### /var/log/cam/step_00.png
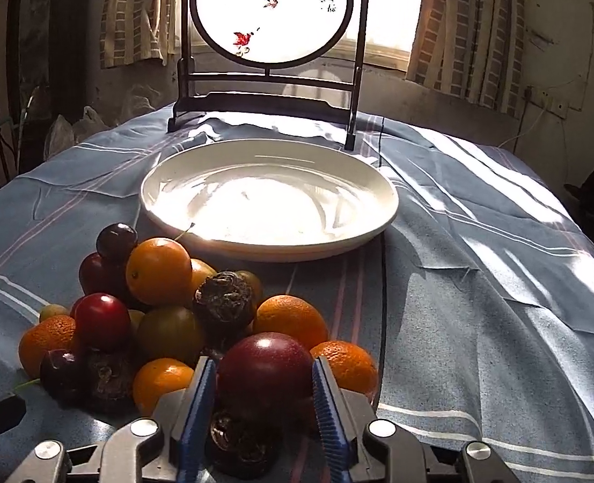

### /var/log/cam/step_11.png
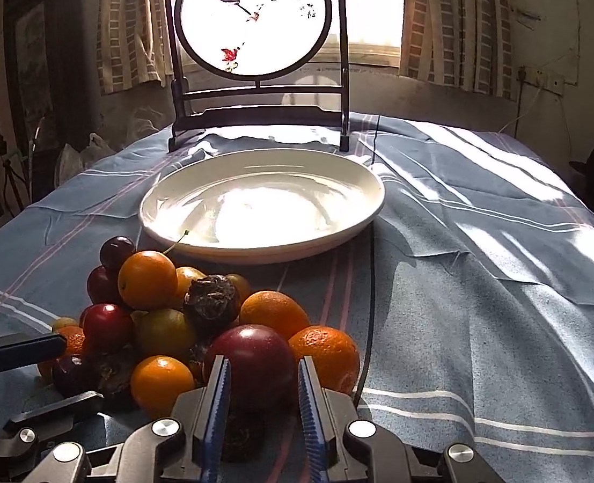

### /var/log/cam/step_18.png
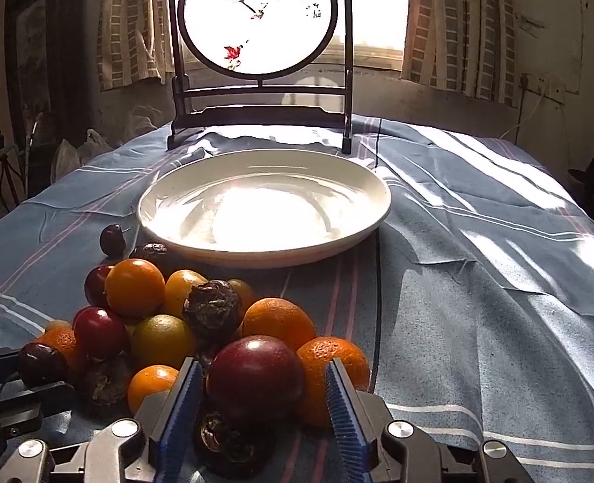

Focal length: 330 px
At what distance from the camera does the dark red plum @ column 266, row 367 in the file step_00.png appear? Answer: 12.0 centimetres
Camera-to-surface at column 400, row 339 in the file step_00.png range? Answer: 20.4 centimetres
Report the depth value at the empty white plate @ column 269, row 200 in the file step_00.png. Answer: 34.2 centimetres
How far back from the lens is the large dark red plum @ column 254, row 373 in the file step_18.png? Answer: 12.0 centimetres
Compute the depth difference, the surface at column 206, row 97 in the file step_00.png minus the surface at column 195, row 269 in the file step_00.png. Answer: 42.1 centimetres
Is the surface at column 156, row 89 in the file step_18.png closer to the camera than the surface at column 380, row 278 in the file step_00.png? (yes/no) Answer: No
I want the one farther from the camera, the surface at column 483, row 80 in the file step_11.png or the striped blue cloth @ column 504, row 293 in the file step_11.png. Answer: The surface at column 483, row 80 in the file step_11.png
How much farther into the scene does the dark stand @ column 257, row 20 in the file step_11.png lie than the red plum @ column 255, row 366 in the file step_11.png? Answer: 40.6 centimetres
